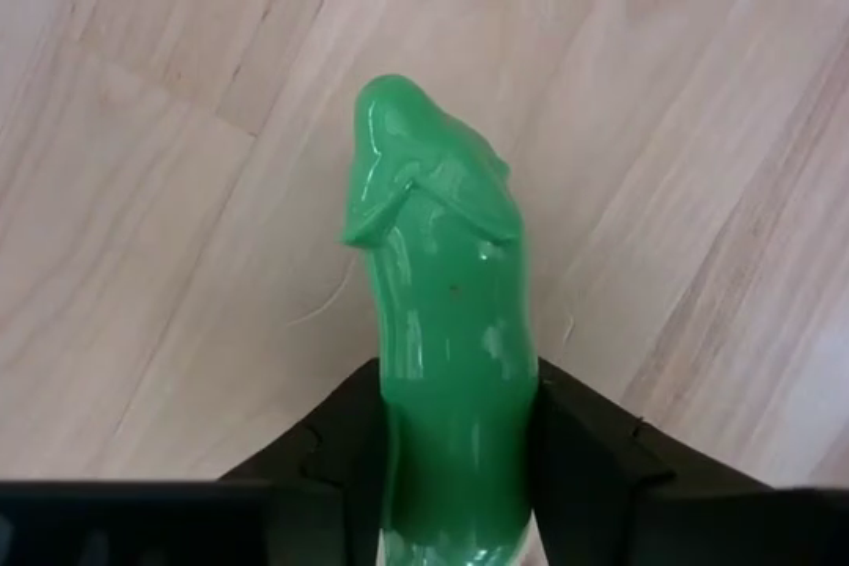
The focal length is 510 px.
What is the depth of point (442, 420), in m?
0.081
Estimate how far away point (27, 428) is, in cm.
9.7
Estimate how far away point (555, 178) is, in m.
0.096
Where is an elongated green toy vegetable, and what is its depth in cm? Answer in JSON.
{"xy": [434, 222], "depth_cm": 7.9}
